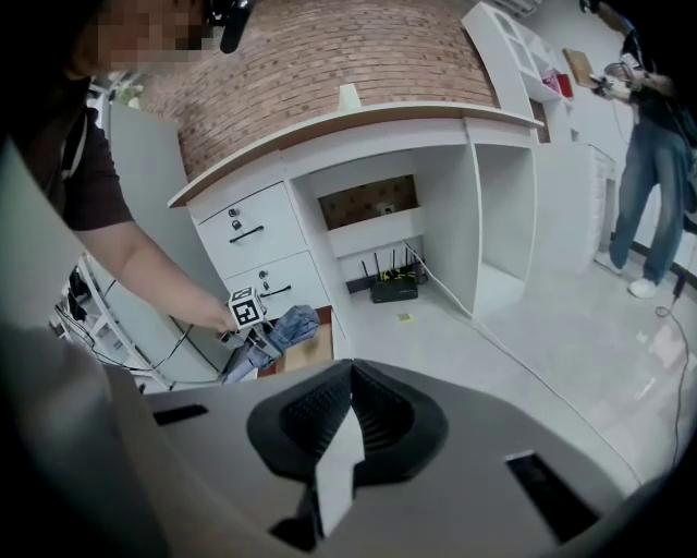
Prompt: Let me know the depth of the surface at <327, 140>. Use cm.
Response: 32.5 centimeters.

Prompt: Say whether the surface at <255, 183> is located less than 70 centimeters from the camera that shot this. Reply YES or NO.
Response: YES.

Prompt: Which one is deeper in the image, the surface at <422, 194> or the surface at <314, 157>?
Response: The surface at <422, 194>.

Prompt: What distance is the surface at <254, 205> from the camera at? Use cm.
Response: 36.7 centimeters.

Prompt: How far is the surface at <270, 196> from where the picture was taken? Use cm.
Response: 36.4 centimeters.

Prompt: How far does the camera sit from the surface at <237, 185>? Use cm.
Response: 34.0 centimeters.

